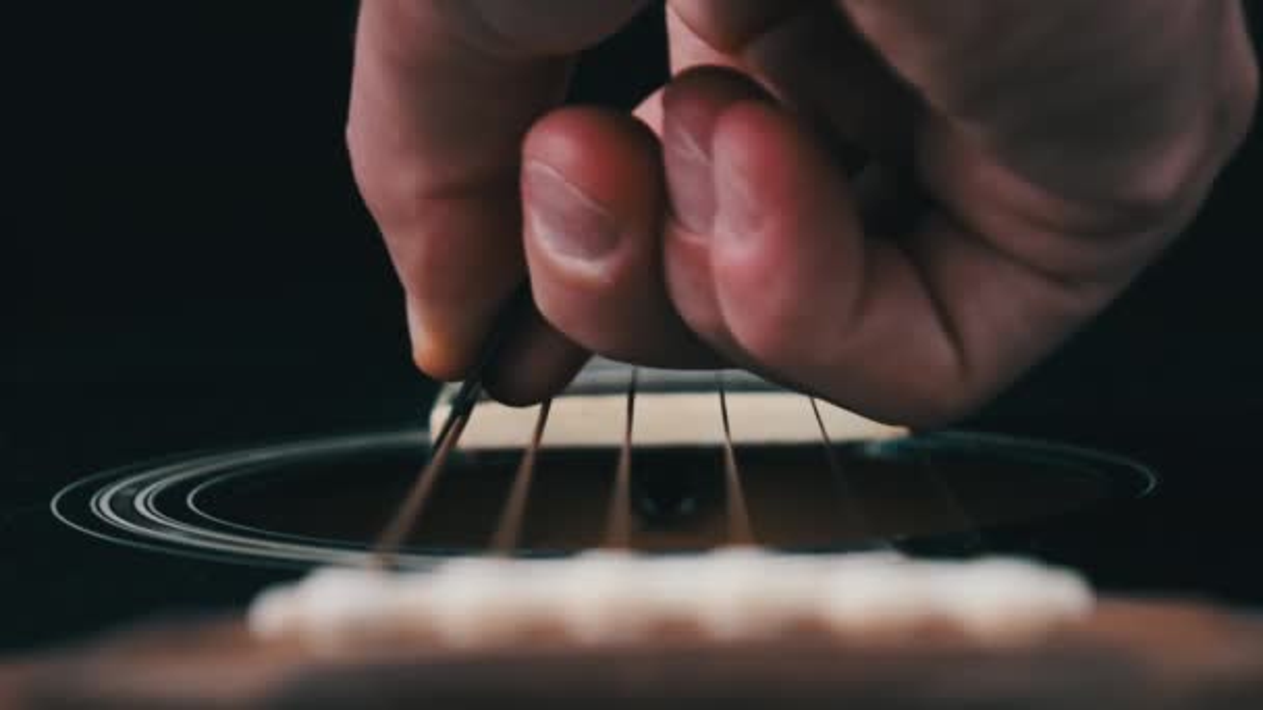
depth reading for the sound hole (m): 0.24
depth of the bronze wound string at (x=624, y=480) (m): 0.22
true length of the sound hole (m): 0.10
